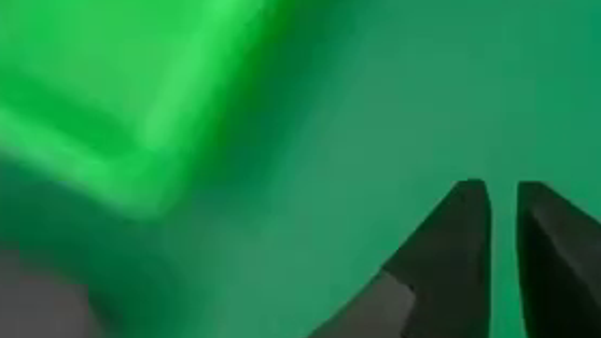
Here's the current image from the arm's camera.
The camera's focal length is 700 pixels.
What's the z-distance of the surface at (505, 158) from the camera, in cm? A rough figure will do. 23 cm
